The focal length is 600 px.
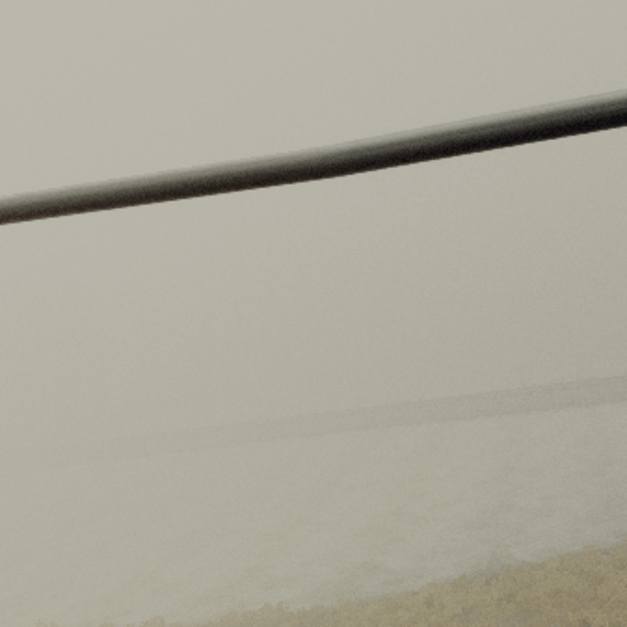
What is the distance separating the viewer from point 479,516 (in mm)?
25317

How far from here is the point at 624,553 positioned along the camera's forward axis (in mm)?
17957

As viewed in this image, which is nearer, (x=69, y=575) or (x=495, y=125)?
(x=495, y=125)

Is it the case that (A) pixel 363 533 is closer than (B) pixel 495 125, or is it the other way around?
(B) pixel 495 125

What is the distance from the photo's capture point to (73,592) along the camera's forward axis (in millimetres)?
27232

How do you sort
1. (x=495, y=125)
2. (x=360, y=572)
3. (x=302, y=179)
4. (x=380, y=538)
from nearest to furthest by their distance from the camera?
(x=495, y=125)
(x=302, y=179)
(x=360, y=572)
(x=380, y=538)

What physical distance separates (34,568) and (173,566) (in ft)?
28.3

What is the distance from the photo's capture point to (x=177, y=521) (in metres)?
34.1

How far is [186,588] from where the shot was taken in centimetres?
2490

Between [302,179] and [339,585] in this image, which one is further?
[339,585]

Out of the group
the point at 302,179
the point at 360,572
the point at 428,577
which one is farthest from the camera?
the point at 360,572
